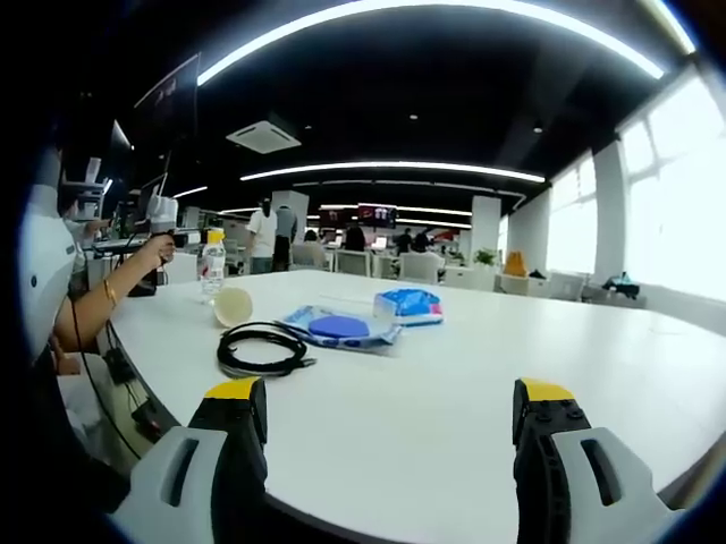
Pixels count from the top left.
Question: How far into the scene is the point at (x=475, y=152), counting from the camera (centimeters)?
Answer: Roughly 343.7 cm.

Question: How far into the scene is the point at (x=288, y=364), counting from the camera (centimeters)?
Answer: Roughly 26.0 cm.

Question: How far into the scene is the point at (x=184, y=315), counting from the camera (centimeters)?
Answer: Roughly 35.9 cm.

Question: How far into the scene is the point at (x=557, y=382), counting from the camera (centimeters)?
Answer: Roughly 25.3 cm.

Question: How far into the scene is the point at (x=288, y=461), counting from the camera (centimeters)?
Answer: Roughly 12.7 cm.

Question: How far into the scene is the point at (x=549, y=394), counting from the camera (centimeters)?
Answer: Roughly 7.7 cm.

